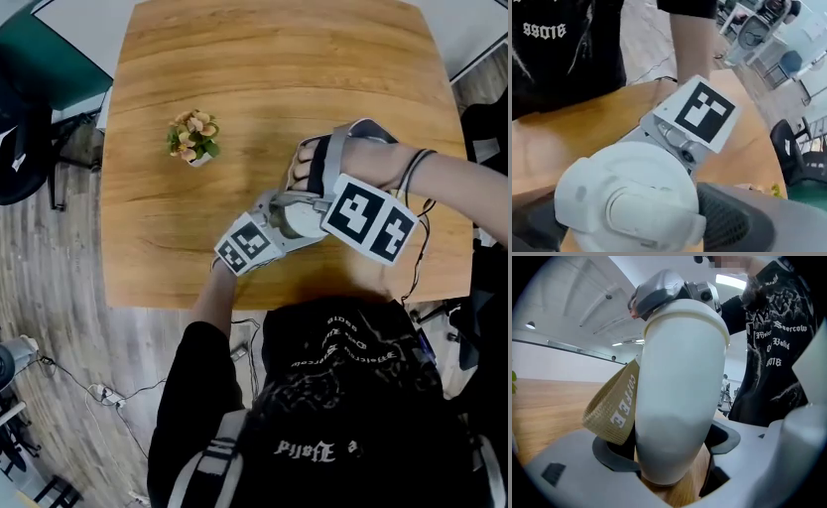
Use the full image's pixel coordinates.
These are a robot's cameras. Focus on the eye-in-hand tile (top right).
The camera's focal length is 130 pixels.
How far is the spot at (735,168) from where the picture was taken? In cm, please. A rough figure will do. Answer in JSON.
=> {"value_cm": 34}
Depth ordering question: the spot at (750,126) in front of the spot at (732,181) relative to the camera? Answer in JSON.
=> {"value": false}
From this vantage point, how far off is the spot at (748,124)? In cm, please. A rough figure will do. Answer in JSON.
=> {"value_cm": 42}
